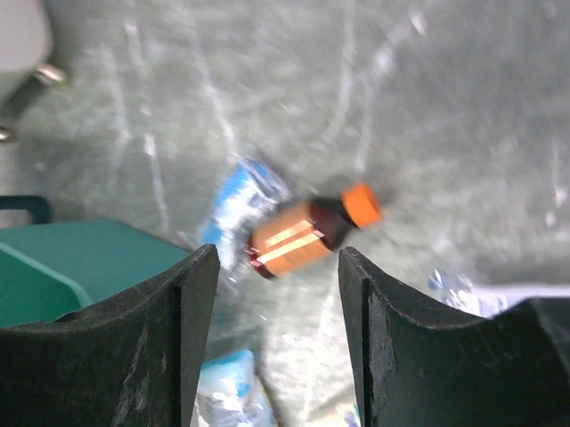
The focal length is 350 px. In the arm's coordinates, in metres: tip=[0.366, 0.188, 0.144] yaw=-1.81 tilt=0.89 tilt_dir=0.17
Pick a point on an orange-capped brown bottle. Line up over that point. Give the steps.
Orange-capped brown bottle: pixel (313, 227)
Where the gripper would land: (350, 225)
Error right in the picture ≈ -0.023 m
Error up in the picture ≈ -0.002 m
Picture right, in the arm's axes = (cos(yaw), sin(yaw)) = (cos(-1.81), sin(-1.81)) = (-0.237, -0.972)
Picture up, in the arm's axes = (-sin(yaw), cos(yaw)) = (0.972, -0.237)
Move = error right · picture right + error up · picture up = -0.023 · (-0.237, -0.972) + (-0.002) · (0.972, -0.237) = (0.004, 0.023) m
Goal = tip + move = (0.366, 0.188) + (0.004, 0.023) = (0.370, 0.211) m
Distance to move = √(0.004² + 0.023²) = 0.023 m
Lined up already (within 0.02 m)? 0.023 ≥ 0.02, so no
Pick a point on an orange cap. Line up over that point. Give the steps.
Orange cap: pixel (361, 204)
Where the gripper would land: (350, 225)
Error right in the picture ≈ 0.007 m
Error up in the picture ≈ 0.015 m
Picture right, in the arm's axes = (cos(yaw), sin(yaw)) = (cos(-1.81), sin(-1.81)) = (-0.237, -0.972)
Picture up, in the arm's axes = (-sin(yaw), cos(yaw)) = (0.972, -0.237)
Move = error right · picture right + error up · picture up = 0.007 · (-0.237, -0.972) + 0.015 · (0.972, -0.237) = (0.013, -0.010) m
Goal = tip + move = (0.366, 0.188) + (0.013, -0.010) = (0.379, 0.178) m
Distance to move = √(0.013² + (-0.010)²) = 0.016 m
Lined up already (within 0.02 m)? 0.016 < 0.02, so yes
